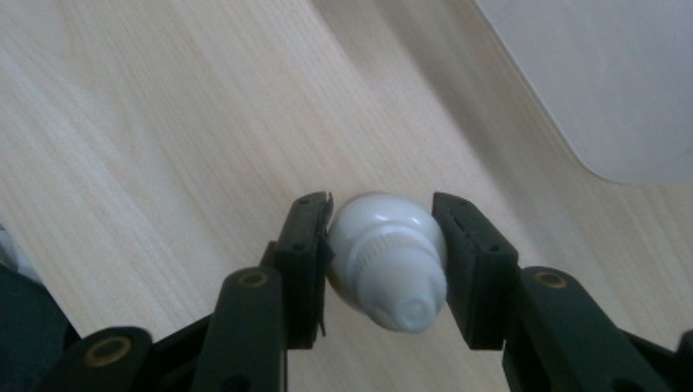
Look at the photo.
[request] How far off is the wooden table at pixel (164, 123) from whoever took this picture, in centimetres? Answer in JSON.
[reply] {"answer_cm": 14.8}
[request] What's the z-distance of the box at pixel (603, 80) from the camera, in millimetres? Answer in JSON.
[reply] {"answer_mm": 151}
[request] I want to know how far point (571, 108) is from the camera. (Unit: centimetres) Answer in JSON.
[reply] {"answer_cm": 15.2}
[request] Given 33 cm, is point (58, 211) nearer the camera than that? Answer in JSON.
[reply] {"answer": true}
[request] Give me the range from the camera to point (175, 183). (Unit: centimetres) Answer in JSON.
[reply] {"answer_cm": 14.9}
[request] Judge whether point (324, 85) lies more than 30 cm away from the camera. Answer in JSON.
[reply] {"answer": false}
